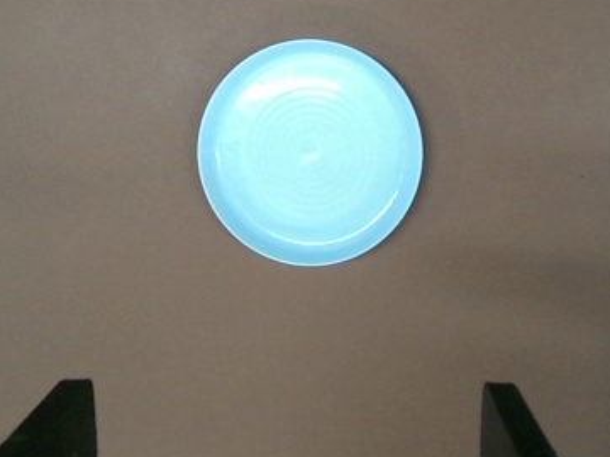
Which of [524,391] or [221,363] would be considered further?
[221,363]

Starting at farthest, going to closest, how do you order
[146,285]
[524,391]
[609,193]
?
[146,285] > [524,391] > [609,193]

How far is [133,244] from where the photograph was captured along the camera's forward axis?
1.945 ft

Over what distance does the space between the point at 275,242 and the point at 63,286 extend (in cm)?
20.5

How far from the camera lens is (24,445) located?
0.12 m

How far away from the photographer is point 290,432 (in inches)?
23.57

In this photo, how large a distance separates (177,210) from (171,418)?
0.19 metres

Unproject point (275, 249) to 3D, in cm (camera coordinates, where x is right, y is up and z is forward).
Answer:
(-2.4, -1.7, 55.8)

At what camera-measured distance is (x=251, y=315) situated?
58.6cm

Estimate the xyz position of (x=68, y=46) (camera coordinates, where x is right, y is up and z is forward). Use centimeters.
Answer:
(-20.8, 16.1, 57.2)

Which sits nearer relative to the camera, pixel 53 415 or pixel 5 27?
pixel 53 415

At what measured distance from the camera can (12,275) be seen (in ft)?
2.02

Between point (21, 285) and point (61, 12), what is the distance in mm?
250

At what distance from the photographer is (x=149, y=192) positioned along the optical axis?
0.58 meters

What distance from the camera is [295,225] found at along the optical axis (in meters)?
0.56

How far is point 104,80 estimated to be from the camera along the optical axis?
1.876 feet

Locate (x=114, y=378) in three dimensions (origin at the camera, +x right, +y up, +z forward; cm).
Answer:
(-17.3, -13.5, 61.7)

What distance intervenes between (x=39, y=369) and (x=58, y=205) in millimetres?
156

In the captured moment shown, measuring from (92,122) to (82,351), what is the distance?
0.21m

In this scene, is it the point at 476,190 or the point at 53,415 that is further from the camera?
the point at 476,190

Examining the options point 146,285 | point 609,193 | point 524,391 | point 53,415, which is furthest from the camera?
point 146,285

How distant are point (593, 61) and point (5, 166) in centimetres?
51.6

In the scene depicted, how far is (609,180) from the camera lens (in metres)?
0.52
